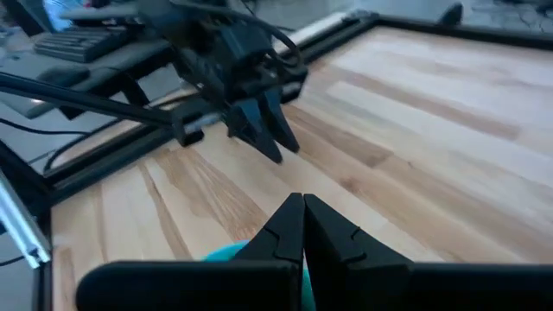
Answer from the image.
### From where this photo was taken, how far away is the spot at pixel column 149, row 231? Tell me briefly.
33.8 cm from the camera.

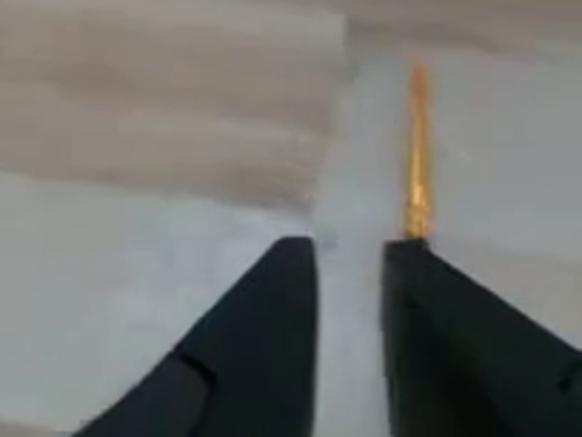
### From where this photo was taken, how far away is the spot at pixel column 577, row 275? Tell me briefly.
15.7 cm from the camera.

